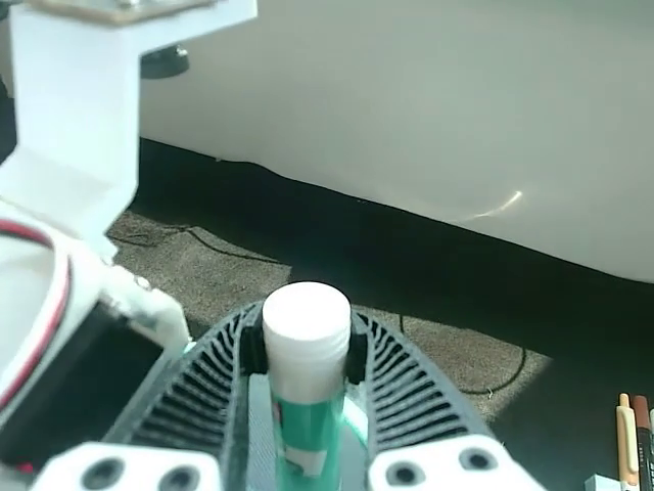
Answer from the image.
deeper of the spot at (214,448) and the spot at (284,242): the spot at (284,242)
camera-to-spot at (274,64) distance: 43.3 centimeters
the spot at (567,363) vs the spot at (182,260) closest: the spot at (567,363)
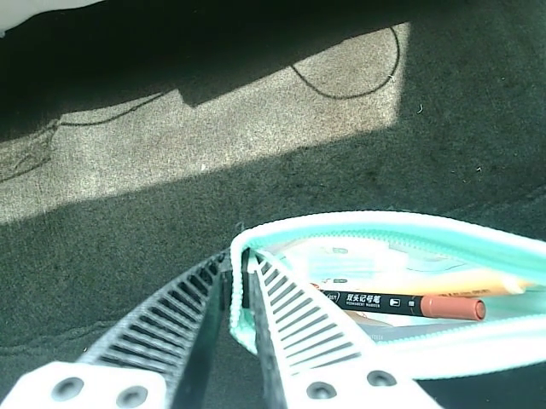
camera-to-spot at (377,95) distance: 26.6 centimeters
